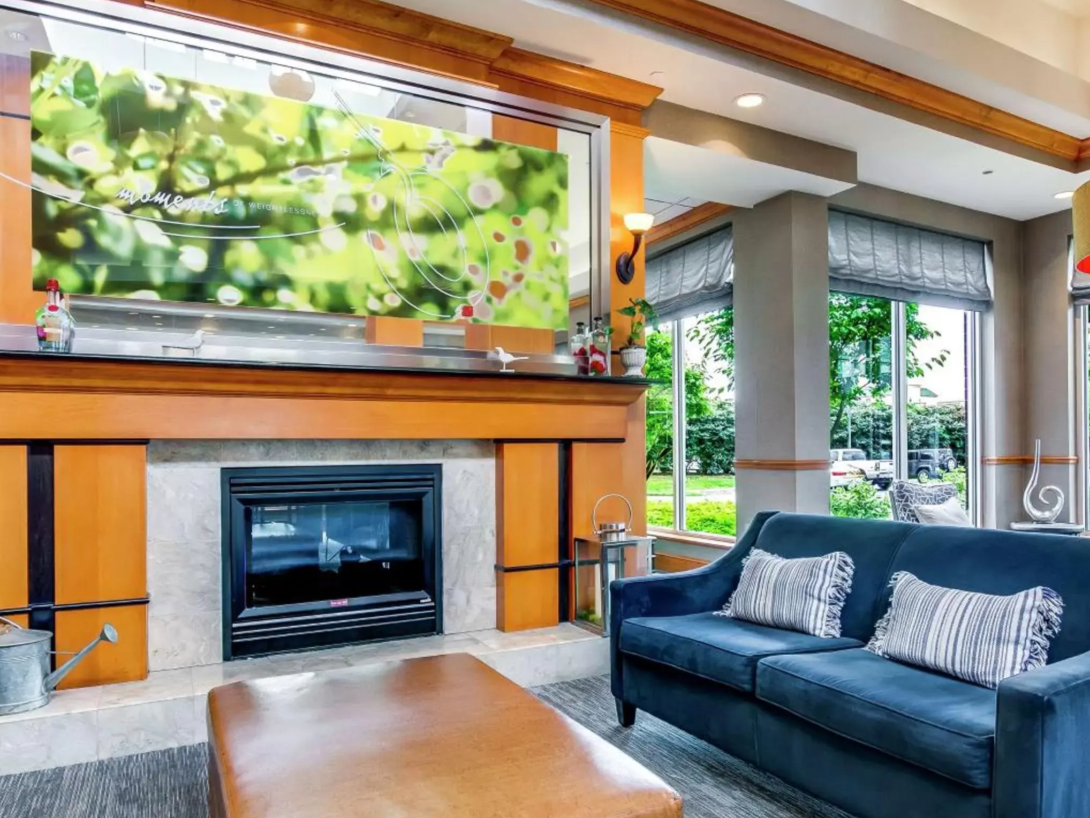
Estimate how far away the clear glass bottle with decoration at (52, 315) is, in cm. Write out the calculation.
Edge pixels: (54, 278), (54, 352)
Real span ≈ 26.7 cm
Span in pixels = 352 − 278 = 74 px
Focal length ≈ 780 px
Depth = focal length × real span / span in pixels = 780 × 26.7 / 74 = 281.4 cm
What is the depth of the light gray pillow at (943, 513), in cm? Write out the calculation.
Edge pixels: (915, 512), (967, 512)
Real span ≈ 34.8 cm
Span in pixels = 967 − 915 = 52 px
Depth = focal length × real span / span in pixels = 780 × 34.8 / 52 = 522.0 cm
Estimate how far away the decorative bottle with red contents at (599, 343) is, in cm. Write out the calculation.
Edge pixels: (600, 317), (598, 375)
Real span ≈ 29.5 cm
Span in pixels = √((600 − 598)² + (375 − 317)²) = 58 px
Depth = focal length × real span / span in pixels = 780 × 29.5 / 58 = 396.7 cm
